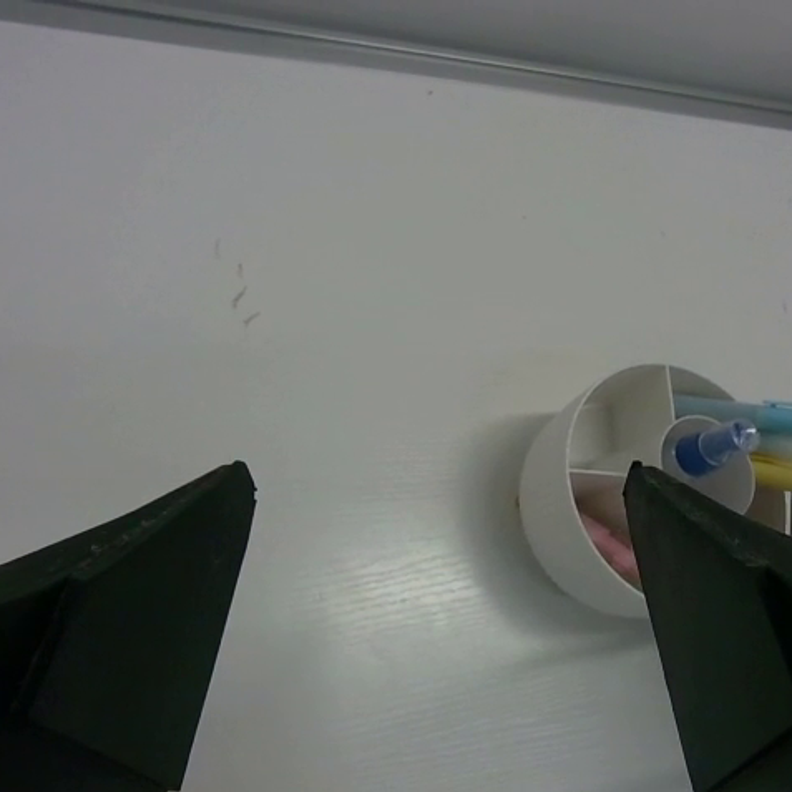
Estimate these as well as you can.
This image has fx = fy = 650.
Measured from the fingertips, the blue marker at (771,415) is 29.6 cm away.
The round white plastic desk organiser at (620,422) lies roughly 30.6 cm from the fingertips.
